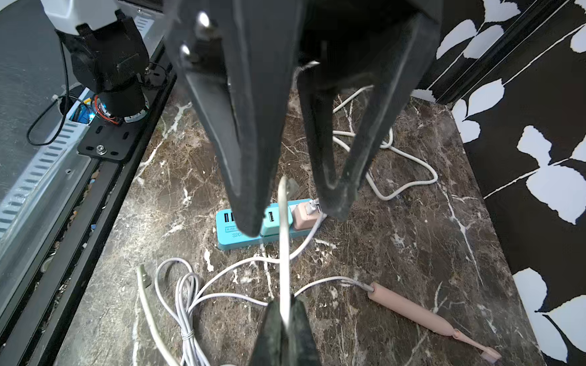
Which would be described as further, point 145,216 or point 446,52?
point 446,52

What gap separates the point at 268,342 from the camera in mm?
69

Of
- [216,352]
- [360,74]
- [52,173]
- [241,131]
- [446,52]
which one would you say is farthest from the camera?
[446,52]

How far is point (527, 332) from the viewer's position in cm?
41.4

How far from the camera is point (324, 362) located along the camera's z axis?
0.996ft

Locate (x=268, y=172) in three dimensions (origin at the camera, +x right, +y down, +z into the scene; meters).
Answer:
(-0.008, -0.003, 0.070)

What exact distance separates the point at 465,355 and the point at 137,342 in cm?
46.9

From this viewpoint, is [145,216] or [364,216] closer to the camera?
[145,216]

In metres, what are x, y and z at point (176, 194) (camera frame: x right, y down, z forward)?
(-0.183, 0.017, 0.343)

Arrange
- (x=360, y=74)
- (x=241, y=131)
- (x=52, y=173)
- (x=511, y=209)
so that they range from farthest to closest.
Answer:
(x=511, y=209) → (x=52, y=173) → (x=360, y=74) → (x=241, y=131)

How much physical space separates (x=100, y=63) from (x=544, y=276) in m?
0.787

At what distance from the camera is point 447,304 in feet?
1.294

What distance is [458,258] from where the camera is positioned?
1.451ft

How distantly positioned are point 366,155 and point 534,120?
0.628 meters

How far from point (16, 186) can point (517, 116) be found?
920mm

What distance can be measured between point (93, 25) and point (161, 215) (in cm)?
23.1

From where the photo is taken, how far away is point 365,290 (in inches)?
14.31

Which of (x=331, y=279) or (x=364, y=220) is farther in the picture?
(x=364, y=220)

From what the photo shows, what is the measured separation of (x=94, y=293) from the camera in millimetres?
262

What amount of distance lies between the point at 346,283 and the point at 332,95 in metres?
0.311

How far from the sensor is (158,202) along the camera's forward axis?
329mm

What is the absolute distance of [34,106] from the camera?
0.333 m

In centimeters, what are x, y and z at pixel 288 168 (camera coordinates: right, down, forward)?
(-1.0, -2.5, 42.3)
